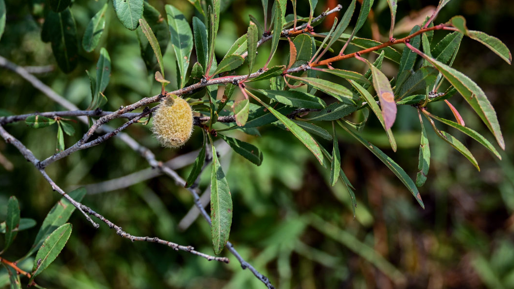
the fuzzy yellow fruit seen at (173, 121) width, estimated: 16 millimeters.
